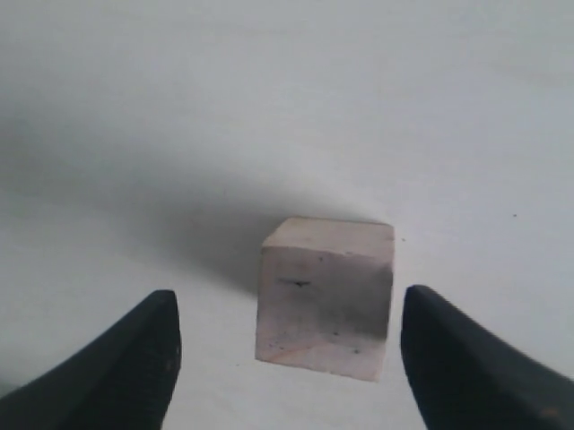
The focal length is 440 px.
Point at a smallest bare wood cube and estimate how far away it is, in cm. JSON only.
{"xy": [326, 281], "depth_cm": 12.6}
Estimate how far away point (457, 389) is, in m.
0.084
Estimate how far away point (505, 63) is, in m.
0.142
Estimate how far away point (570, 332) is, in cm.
15.3
